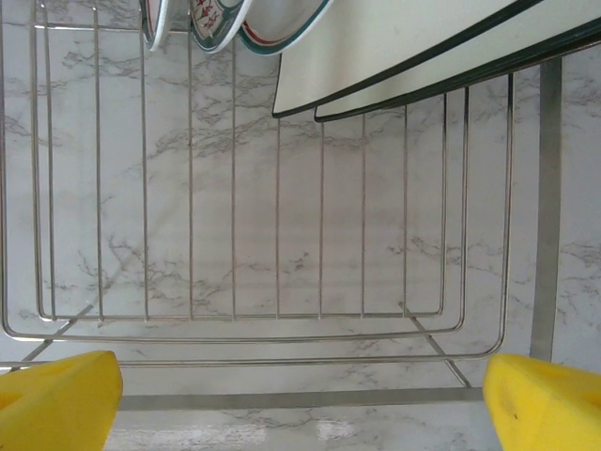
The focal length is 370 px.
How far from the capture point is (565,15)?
0.401ft

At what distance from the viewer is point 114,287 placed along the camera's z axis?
27.4cm

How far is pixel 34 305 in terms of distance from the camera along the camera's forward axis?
27.1 cm

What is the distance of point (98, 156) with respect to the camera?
26.9 cm

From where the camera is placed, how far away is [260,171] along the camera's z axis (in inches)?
10.93

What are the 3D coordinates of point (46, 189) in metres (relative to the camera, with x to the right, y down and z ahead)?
(-0.186, -0.029, 0.268)

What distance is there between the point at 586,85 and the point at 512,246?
0.462 feet

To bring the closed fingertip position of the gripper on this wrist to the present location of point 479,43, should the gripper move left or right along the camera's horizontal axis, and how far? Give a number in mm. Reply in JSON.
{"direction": "right", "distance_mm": 71}

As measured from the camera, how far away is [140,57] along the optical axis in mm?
267

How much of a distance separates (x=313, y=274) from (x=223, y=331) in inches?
3.18

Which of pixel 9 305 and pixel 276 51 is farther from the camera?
pixel 9 305

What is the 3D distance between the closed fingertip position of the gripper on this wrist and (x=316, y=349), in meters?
0.202

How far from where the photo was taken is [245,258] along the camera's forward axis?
27.9cm

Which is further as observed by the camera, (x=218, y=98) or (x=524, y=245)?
(x=524, y=245)

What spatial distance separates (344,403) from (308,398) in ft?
0.056

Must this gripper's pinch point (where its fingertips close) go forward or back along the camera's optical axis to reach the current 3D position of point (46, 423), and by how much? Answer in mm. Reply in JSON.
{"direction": "back", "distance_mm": 24}

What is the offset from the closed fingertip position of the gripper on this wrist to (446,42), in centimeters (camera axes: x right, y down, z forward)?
(5.4, -10.5, 4.3)

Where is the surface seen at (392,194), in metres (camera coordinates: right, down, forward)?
(0.071, -0.026, 0.285)

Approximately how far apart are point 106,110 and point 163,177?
0.063 m

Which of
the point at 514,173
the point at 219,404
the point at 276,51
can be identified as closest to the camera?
the point at 219,404

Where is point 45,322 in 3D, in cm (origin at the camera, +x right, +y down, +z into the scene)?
(-18.9, 7.0, 27.2)

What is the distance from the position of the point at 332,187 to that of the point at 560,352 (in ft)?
0.757

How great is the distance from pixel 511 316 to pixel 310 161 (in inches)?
8.00

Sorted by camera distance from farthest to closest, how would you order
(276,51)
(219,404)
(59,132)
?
(59,132), (276,51), (219,404)

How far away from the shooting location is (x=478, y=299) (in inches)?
11.52

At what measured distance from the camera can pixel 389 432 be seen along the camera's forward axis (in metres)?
0.292

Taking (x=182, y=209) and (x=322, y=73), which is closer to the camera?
(x=322, y=73)
